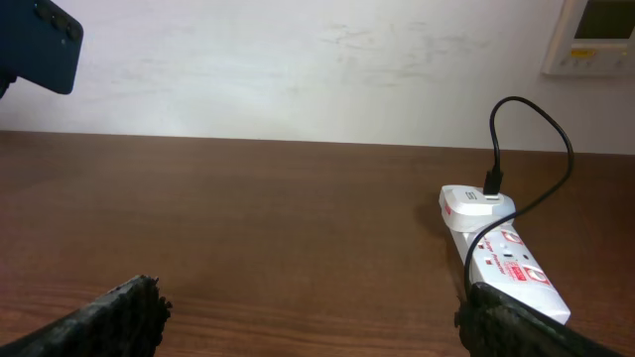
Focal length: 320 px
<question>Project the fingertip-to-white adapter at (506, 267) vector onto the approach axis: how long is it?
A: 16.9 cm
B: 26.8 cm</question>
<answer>A: 16.9 cm</answer>
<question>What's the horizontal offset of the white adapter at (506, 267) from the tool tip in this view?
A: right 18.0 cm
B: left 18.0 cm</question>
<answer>A: right 18.0 cm</answer>
